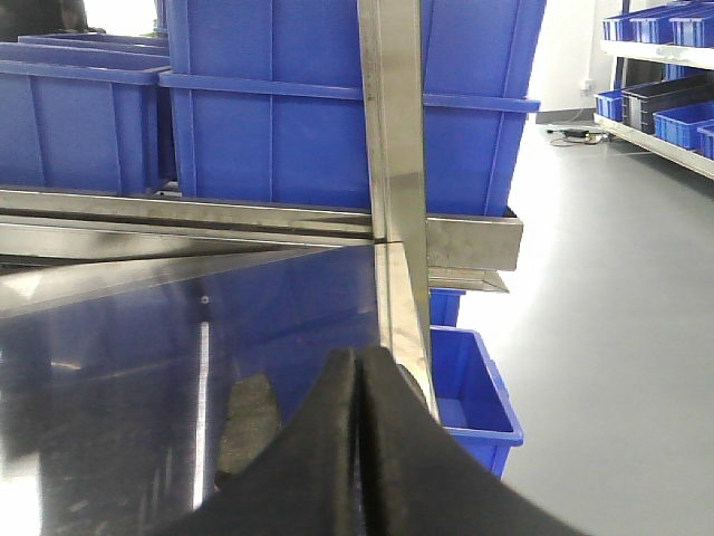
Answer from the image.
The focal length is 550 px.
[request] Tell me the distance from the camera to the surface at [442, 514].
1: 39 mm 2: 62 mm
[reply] 2
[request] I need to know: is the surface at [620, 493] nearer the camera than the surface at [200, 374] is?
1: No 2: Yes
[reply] 1
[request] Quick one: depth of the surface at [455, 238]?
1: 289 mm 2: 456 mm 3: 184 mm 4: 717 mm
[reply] 4
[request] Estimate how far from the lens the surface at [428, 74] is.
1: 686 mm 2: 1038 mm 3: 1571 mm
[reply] 1
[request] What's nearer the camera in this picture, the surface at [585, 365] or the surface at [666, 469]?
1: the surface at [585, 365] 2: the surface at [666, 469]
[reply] 2
